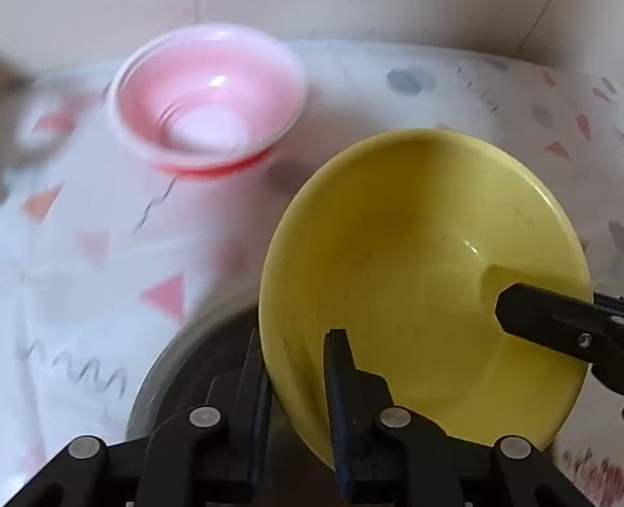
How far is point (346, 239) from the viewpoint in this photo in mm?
144

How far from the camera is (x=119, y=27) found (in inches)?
9.68

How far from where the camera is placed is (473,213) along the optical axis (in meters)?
0.150

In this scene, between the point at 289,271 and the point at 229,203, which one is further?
the point at 229,203

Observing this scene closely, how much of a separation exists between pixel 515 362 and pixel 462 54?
0.340 m

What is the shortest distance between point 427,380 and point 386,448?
0.234ft

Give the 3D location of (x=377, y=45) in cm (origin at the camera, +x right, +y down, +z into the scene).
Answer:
(6.3, -19.5, 33.1)

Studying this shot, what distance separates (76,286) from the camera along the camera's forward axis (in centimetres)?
19.9

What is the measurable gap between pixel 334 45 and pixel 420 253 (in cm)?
24.9

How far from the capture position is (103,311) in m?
0.197

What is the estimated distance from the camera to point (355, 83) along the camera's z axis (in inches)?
11.80

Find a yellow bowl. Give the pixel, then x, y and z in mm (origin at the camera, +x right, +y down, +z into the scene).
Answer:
[420, 277], at (42, 10, 150)

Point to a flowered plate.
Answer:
(614, 482)

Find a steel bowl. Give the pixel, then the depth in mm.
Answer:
(196, 366), 150 mm

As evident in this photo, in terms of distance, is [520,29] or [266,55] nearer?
[266,55]

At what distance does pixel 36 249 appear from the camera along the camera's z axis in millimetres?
201

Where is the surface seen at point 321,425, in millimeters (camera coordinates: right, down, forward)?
(3, 46, 97)

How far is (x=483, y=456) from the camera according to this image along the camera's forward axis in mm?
69

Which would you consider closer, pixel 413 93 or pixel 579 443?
pixel 579 443

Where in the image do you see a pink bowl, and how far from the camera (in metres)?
(210, 113), 0.263 metres

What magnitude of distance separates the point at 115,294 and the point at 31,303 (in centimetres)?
5.6
